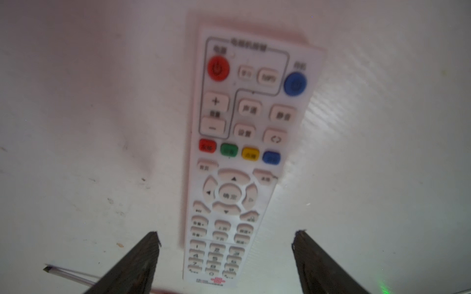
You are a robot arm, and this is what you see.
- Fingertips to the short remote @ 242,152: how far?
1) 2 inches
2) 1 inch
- 1) 2 inches
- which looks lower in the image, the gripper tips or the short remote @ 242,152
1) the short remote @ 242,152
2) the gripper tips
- 2) the gripper tips
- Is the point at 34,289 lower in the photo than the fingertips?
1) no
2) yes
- 2) yes
